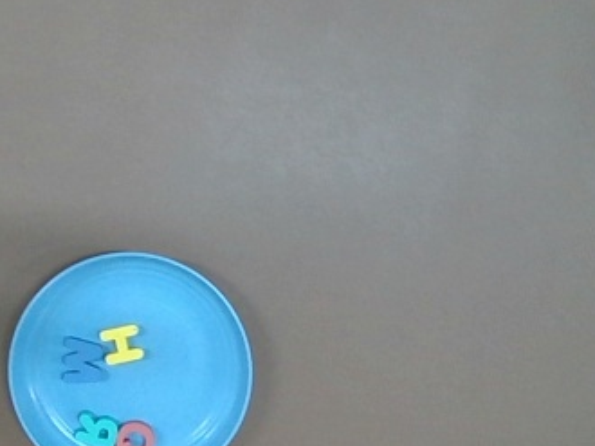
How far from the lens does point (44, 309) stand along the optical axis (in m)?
0.542

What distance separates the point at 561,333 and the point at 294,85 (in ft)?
1.004

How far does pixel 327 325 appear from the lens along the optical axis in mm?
593

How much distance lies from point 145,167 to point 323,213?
15.2cm

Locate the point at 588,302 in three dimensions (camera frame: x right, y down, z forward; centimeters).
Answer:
(24.1, 6.7, 62.5)

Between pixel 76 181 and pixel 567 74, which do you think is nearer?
pixel 76 181

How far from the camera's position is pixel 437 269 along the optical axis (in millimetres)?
604

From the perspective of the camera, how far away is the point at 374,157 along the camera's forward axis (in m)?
0.589

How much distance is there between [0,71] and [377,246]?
341mm

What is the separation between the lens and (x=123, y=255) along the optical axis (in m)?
0.540

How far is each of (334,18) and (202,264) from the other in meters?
0.226

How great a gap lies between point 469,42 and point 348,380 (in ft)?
0.967

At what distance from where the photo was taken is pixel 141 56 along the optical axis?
0.555 metres

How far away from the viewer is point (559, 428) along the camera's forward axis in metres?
0.630

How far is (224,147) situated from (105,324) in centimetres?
17.6

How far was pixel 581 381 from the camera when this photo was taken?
2.065ft

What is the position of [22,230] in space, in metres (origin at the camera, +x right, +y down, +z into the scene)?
(-0.226, 0.006, 0.550)

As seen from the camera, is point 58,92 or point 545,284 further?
point 545,284

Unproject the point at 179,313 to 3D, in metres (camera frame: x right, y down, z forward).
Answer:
(-0.098, 0.075, 0.570)

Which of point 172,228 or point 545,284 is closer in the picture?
point 172,228

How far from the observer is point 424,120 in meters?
0.593
